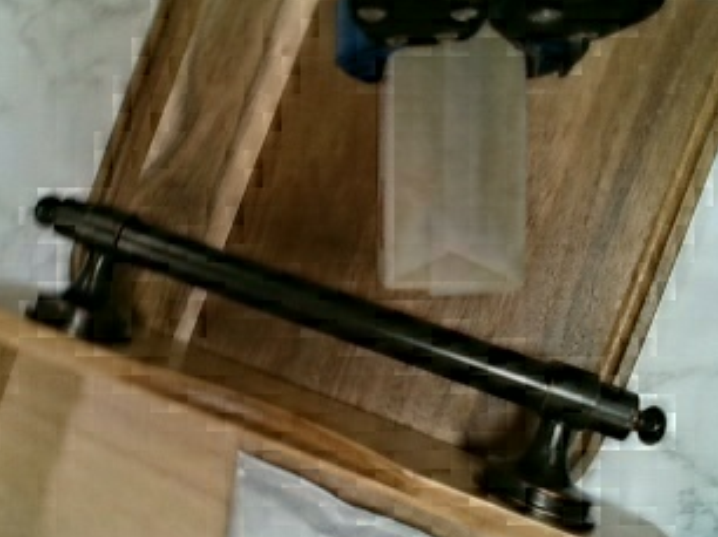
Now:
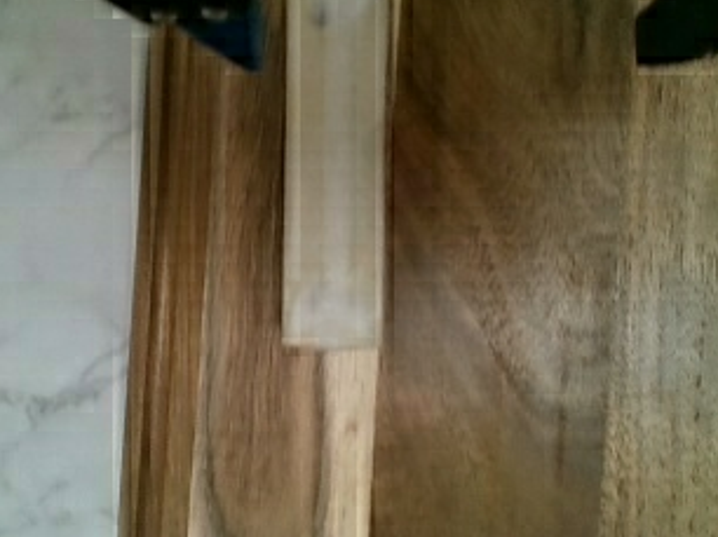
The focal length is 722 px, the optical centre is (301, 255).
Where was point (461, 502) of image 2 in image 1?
[330, 105]
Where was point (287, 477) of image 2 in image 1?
[236, 72]
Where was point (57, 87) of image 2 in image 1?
out of view
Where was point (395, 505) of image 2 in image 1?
[293, 100]
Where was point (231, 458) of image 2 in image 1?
[207, 55]
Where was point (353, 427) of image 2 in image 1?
[283, 51]
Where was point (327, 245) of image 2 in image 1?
out of view
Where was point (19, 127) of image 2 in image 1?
out of view
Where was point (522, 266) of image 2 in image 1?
out of view
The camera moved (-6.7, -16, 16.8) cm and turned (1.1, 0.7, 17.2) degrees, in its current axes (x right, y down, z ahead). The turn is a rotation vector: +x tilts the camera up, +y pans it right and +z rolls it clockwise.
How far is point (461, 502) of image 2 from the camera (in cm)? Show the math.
Match in image 1: (330, 105)
Lens distortion: small
Without the rotation = (330, 105) rotated by (-1.1, -0.7, -17.2) degrees = (278, 119)
Shift in y = 119 − 502 = -383 px
Pixels from centre = 119 − 255 = -136 px
Depth = (focal length × move down − pixels from centre × move ahead) ÷ shift = (722 × (-16) − (-136) × 16.8) ÷ (-383) = (-11552 − (-2284.8)) ÷ (-383) = -9267.2 ÷ (-383) = 24.2 cm
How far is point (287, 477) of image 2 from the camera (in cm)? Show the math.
Match in image 1: (236, 72)
Lens distortion: small
Without the rotation = (236, 72) rotated by (-1.1, -0.7, -17.2) degrees = (178, 115)
Shift in y = 115 − 477 = -362 px
Pixels from centre = 115 − 255 = -140 px
Depth = (focal length × move down − pixels from centre × move ahead) ÷ shift = (722 × (-16) − (-140) × 16.8) ÷ (-362) = (-11552 − (-2352)) ÷ (-362) = -9200 ÷ (-362) = 25.4 cm
